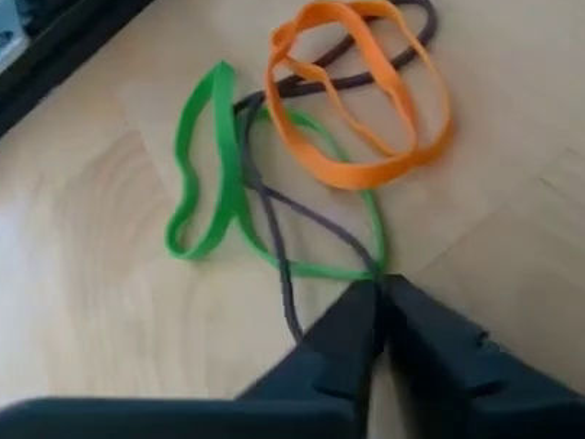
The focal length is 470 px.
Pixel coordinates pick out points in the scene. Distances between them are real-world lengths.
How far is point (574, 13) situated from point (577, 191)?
1.85 inches

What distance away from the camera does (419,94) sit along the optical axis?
0.388 ft

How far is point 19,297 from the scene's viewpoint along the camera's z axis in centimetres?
16.5

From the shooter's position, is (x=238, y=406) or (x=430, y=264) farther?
(x=430, y=264)

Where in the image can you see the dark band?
(291, 313)

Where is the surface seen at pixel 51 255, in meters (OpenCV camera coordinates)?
(-0.080, 0.012, 0.166)

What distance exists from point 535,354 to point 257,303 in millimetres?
65

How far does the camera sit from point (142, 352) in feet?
0.428

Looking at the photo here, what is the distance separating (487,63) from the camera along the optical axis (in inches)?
4.43

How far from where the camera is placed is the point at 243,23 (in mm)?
164

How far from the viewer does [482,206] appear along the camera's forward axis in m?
0.100

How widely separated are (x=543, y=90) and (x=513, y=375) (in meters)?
0.073

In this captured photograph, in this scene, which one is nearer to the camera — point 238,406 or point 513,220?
point 238,406

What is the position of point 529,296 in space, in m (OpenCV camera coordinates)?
(0.047, 0.015, 0.089)

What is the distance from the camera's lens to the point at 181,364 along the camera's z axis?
0.123 metres

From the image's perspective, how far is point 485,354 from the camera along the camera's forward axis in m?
0.065

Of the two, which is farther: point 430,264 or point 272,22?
point 272,22

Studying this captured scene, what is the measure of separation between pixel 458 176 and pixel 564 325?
0.129 feet
